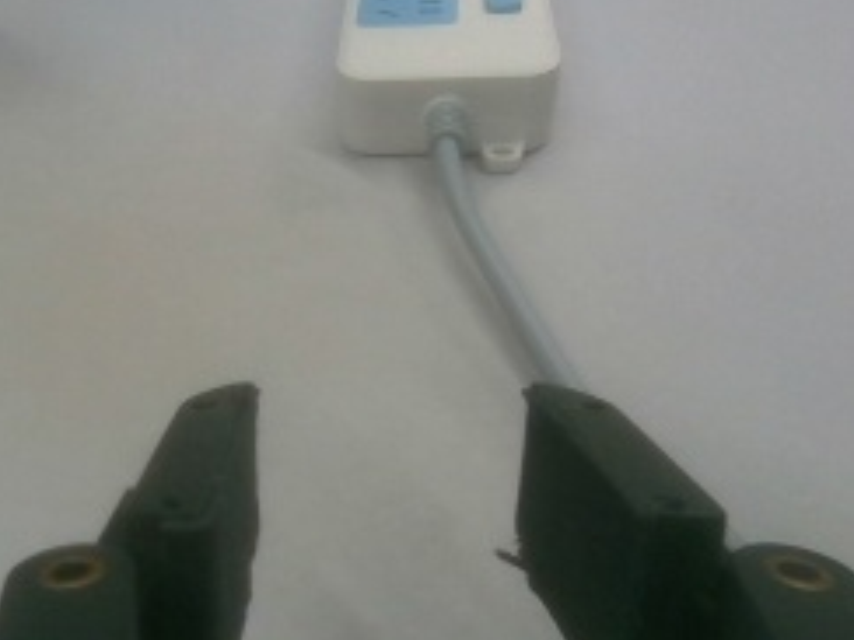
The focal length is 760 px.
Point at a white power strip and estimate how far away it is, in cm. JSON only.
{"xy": [446, 33], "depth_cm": 24.9}
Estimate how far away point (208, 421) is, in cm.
9.0
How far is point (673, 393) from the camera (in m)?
0.186
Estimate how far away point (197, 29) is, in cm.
32.7
